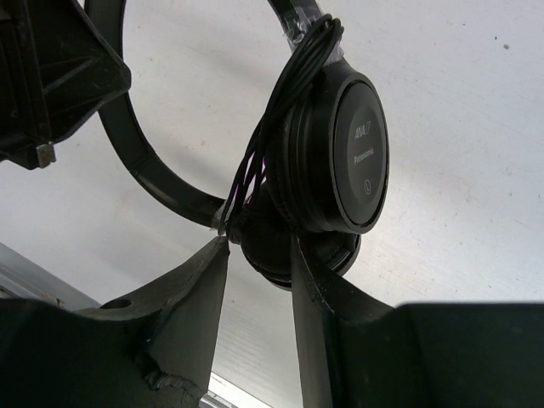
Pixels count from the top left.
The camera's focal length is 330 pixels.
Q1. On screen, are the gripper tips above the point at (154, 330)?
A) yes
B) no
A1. A) yes

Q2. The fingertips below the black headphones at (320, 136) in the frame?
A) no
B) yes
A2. B) yes

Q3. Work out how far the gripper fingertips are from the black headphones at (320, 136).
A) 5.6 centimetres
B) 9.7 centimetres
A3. A) 5.6 centimetres

